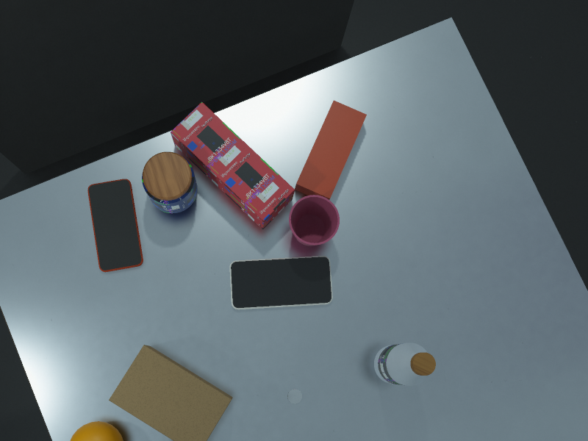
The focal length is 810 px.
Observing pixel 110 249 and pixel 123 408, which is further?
pixel 110 249

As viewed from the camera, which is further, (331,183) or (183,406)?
(331,183)

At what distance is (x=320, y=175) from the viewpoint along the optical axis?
50.55 inches

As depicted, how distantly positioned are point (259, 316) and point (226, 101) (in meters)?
0.98

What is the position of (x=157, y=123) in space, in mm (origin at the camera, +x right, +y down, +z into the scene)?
(-355, -254, 2119)

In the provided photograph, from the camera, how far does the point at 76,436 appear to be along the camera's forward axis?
1.18m

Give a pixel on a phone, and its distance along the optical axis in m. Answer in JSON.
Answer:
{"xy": [115, 225], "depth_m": 1.285}

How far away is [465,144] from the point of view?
1.35 meters

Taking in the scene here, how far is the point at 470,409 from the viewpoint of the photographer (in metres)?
1.27

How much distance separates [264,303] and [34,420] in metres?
0.97

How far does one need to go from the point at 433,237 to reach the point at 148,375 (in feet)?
1.64

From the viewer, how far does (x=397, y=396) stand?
127.1 centimetres

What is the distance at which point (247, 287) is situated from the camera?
1.28 metres

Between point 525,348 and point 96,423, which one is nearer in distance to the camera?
point 96,423

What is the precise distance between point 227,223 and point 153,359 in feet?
0.82

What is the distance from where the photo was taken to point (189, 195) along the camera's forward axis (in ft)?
4.05

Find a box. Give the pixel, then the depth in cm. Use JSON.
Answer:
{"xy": [170, 397], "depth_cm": 117.5}

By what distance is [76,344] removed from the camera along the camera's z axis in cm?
125.7

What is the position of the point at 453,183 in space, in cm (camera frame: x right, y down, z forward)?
(26.2, -6.1, 133.7)
